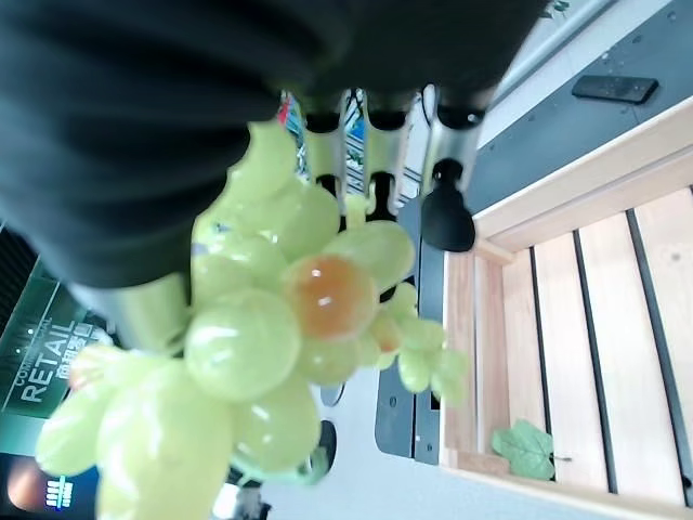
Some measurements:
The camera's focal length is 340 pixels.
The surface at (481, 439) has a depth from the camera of 0.37 m.
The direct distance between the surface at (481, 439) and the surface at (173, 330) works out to 0.39 m.
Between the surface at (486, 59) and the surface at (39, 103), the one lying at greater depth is the surface at (486, 59).
